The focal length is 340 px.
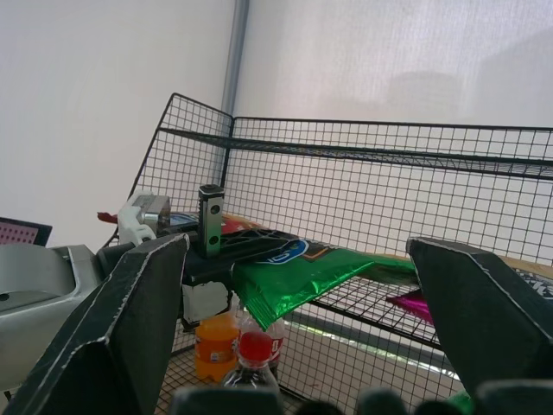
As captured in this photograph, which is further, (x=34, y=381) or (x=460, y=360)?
(x=460, y=360)

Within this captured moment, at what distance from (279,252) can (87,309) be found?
0.17 meters

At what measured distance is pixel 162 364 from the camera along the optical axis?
0.261ft

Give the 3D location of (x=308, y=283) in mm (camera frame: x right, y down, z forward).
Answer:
(21, 41, 189)

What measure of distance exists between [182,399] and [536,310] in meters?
0.06

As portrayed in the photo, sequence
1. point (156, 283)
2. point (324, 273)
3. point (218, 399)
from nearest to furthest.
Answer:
point (218, 399) < point (156, 283) < point (324, 273)

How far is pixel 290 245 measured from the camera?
234 mm

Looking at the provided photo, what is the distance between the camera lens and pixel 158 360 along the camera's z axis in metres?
0.08

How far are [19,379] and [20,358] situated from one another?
12 millimetres

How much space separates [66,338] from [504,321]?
0.269 feet

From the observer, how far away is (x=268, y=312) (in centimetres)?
17.5

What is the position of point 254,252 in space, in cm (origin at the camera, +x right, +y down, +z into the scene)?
(-1.1, 2.8, 21.8)

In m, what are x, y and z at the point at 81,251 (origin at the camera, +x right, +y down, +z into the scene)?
(-0.105, 0.023, 0.186)

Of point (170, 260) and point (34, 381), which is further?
point (170, 260)

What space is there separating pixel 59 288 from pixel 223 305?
0.09 meters

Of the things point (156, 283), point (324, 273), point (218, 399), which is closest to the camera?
point (218, 399)

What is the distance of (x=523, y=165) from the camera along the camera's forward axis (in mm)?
243

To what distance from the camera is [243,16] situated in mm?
890

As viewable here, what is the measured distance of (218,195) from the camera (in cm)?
19.0

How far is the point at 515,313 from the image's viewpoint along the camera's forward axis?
6.3 cm

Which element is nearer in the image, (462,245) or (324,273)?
(462,245)

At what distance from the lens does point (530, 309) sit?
6.2 cm

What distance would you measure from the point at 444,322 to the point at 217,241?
0.14m
